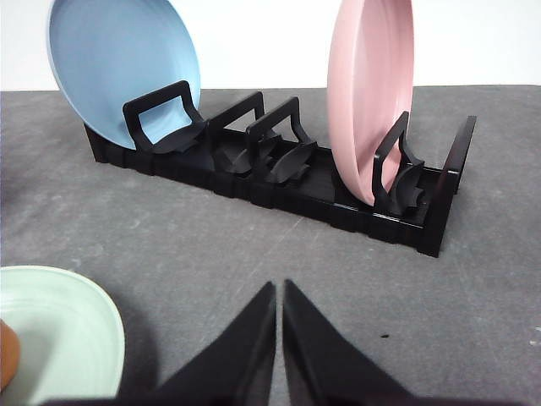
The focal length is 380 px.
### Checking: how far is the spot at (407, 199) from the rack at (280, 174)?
12.5 cm

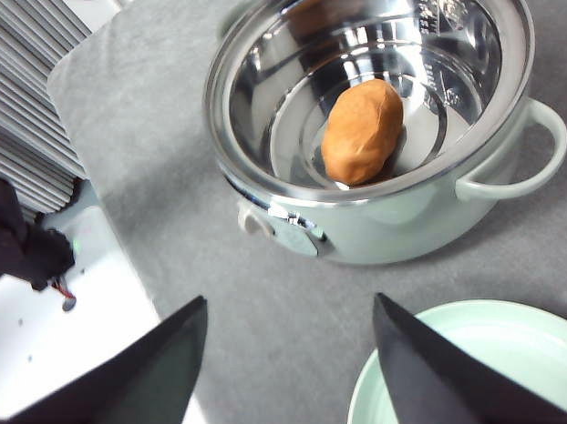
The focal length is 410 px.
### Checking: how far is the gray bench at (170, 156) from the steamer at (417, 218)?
33.8 cm

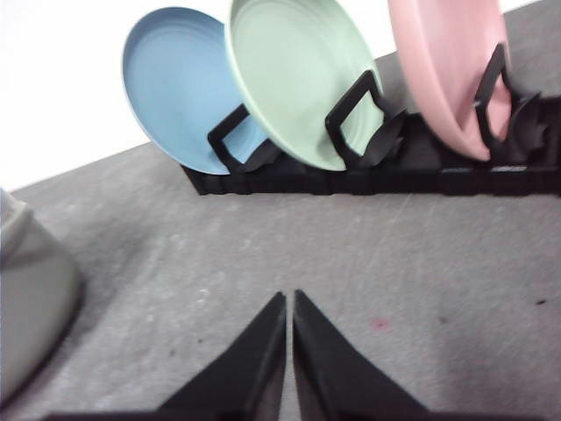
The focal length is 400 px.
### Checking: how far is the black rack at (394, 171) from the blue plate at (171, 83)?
28.2 cm

